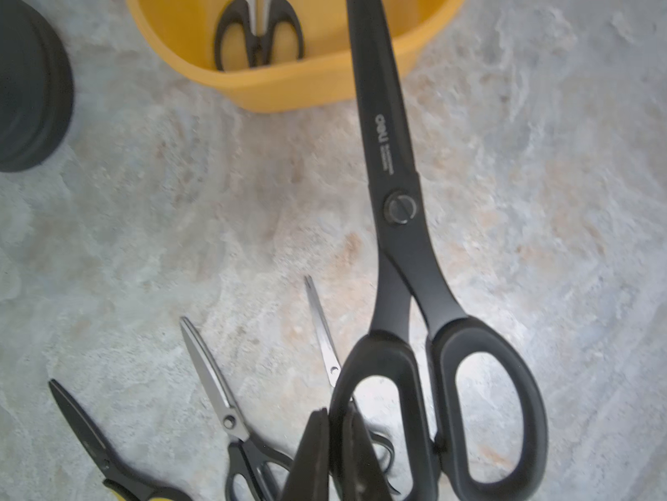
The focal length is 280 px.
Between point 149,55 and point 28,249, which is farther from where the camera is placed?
point 28,249

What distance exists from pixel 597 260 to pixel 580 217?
0.100ft

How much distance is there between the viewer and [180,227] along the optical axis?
204mm

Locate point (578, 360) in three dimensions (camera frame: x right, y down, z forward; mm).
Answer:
(174, 73, 191)

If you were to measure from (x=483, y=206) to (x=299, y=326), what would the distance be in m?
0.15

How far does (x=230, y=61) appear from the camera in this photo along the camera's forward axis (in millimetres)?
186

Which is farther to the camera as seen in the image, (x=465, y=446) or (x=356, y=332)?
(x=356, y=332)

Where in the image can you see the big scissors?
[400,208]

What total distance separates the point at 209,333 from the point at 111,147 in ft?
0.46

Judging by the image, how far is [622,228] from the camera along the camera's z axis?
0.589 ft

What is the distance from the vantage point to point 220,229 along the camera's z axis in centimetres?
20.2

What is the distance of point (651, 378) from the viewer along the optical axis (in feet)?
0.62

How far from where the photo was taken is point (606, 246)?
182 millimetres

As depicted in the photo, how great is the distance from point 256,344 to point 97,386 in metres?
0.13

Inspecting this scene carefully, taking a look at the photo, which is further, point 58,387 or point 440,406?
point 58,387

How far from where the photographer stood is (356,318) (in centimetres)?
20.0

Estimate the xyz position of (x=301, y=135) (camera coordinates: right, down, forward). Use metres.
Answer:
(-0.021, -0.072, 0.190)

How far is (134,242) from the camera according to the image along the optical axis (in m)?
0.21
